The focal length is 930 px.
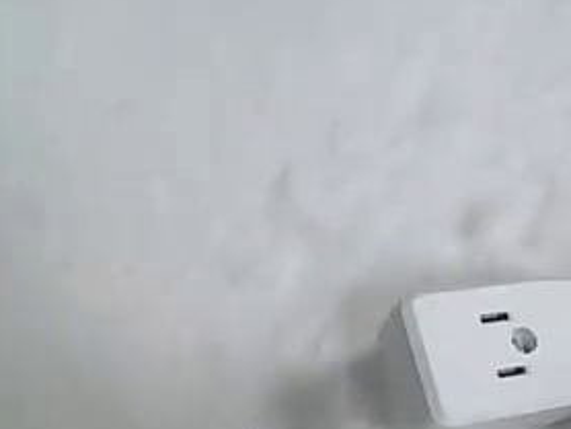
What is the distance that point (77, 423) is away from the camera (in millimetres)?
190

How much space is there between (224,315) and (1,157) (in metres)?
0.066

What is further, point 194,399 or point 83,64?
point 83,64

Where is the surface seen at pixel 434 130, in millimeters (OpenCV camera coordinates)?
(34, -19, 217)

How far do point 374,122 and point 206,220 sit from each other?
0.046 meters

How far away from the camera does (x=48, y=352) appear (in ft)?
0.648

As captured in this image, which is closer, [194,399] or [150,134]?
[194,399]

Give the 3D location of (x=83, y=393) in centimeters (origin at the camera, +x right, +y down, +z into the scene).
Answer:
(-4.2, 3.7, 19.3)

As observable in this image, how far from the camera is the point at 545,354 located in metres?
0.169

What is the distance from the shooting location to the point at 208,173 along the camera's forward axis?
0.215 m

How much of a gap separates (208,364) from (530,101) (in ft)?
0.316

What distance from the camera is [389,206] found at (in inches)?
8.25

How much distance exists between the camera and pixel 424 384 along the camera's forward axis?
0.529 ft

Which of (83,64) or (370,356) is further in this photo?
(83,64)

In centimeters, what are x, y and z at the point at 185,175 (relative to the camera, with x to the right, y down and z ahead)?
(-2.3, -0.9, 21.5)

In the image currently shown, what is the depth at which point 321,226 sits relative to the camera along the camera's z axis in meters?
0.208

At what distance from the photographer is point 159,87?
225 millimetres

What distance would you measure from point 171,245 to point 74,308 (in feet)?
0.082

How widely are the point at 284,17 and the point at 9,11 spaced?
0.224ft

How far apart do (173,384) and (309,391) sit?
28 millimetres

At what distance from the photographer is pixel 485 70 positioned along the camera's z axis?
224mm
